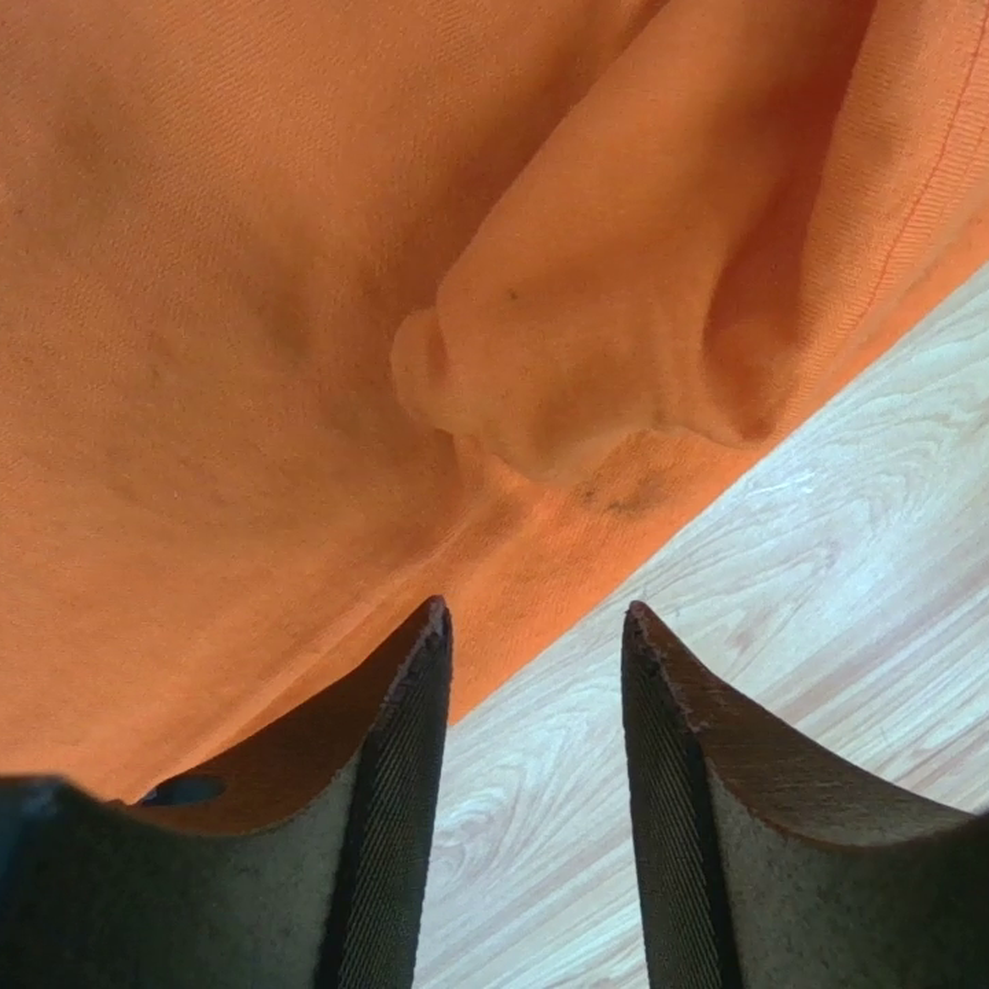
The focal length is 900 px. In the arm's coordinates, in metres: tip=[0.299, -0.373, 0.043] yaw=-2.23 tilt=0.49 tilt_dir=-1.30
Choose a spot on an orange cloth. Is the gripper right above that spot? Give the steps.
Orange cloth: pixel (217, 324)
Spot straight below the gripper: (495, 544)
Offset right in the image ≈ -0.044 m
Offset up in the image ≈ 0.048 m
Image right, in the arm's axes = (cos(yaw), sin(yaw)) = (cos(-2.23), sin(-2.23)) = (-0.612, -0.790)
Image up, in the arm's axes = (-sin(yaw), cos(yaw)) = (0.790, -0.612)
Move = offset right × image right + offset up × image up = -0.044 × (-0.612, -0.790) + 0.048 × (0.790, -0.612) = (0.065, 0.005) m
New position = tip + move = (0.299, -0.373) + (0.065, 0.005) = (0.364, -0.368) m
Distance to move = √(0.065² + 0.005²) = 0.065 m
Lined up (within 0.02 m)? 0.065 ≥ 0.02, so no
